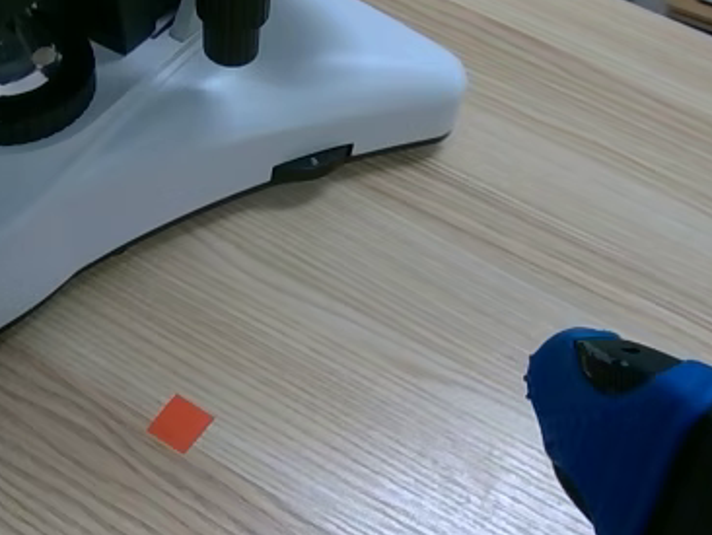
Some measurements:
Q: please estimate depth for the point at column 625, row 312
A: 364 mm
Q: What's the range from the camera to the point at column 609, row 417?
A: 100 mm
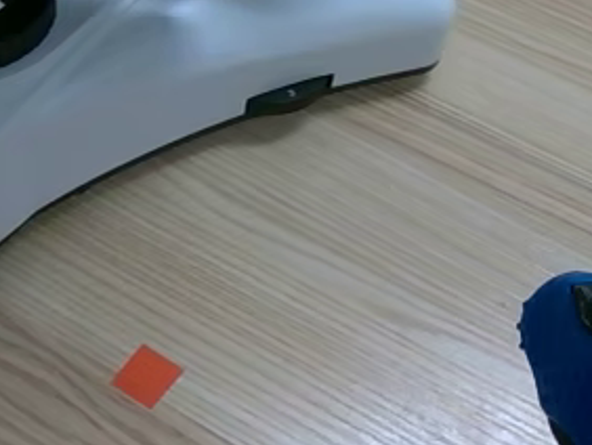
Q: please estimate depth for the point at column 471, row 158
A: 378 mm
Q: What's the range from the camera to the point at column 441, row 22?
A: 378 mm
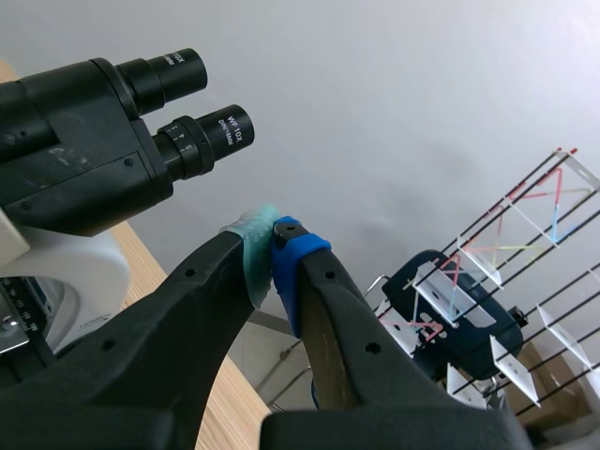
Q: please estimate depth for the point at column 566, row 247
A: 1361 mm
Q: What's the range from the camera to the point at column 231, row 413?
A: 477 mm
